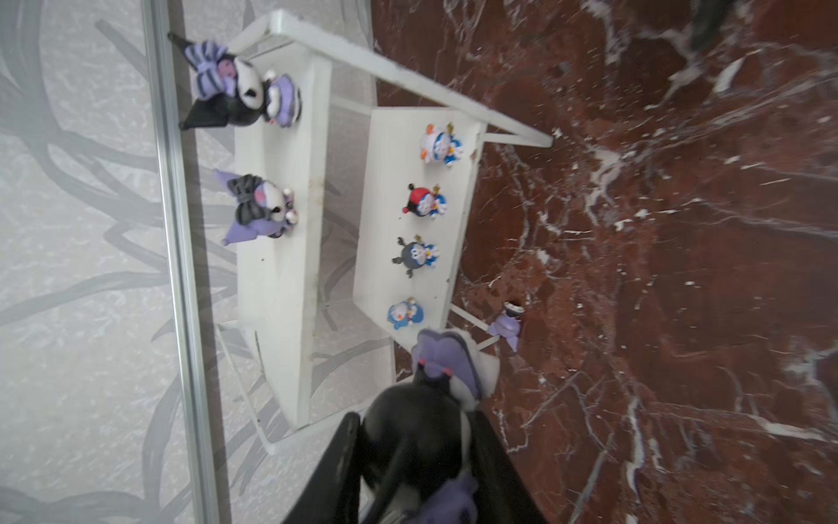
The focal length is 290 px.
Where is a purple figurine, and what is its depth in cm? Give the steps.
Position in the image: (504, 326)
Edges: (503, 338), (522, 308)
Size in pixels = √((522 − 503)² + (338 − 308)²) = 36 px
True size ≈ 5.2 cm
Distance from the camera = focal length × true size ÷ size in pixels = 290 × 5.2 ÷ 36 = 41.9 cm
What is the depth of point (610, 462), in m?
0.38
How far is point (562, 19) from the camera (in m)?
0.38
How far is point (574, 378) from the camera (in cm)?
40.8
